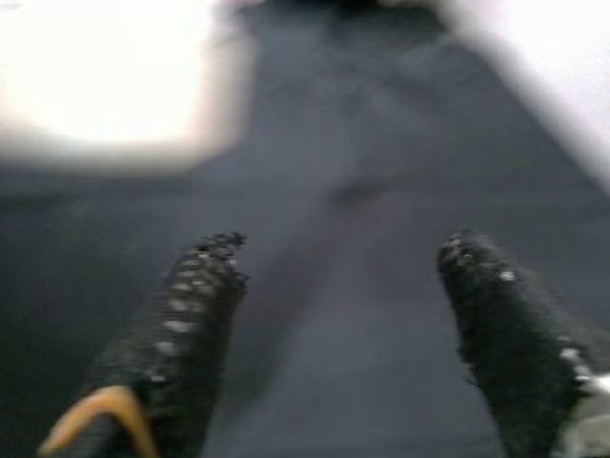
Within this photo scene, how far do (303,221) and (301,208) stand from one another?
1.4 centimetres

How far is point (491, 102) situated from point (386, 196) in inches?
7.82

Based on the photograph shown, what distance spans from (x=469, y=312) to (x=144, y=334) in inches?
2.52

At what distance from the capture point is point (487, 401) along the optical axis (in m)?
0.074

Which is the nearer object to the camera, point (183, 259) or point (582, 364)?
point (582, 364)

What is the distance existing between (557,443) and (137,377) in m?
0.062

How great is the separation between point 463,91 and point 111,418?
1.464ft

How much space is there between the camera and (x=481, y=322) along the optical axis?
0.078 metres

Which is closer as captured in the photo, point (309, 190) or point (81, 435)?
point (81, 435)

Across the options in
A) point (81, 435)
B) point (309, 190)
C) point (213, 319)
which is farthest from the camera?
point (309, 190)

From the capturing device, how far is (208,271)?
0.077 m

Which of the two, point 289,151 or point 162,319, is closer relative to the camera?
point 162,319

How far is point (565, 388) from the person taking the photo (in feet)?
0.188

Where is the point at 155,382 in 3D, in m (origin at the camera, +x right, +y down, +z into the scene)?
(-0.021, 0.022, 0.054)

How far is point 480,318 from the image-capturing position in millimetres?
78

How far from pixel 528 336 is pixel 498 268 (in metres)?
0.014

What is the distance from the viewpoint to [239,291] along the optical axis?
8.8 cm

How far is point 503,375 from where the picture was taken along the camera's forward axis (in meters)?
0.070

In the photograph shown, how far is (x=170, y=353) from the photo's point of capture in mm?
58

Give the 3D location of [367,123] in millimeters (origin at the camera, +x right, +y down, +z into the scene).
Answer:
(59, -95, 362)

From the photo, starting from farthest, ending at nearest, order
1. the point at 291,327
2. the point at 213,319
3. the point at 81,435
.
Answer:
the point at 291,327, the point at 213,319, the point at 81,435

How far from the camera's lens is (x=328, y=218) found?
0.274 metres

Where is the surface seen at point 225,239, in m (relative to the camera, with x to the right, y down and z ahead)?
(-0.018, 0.003, 0.087)
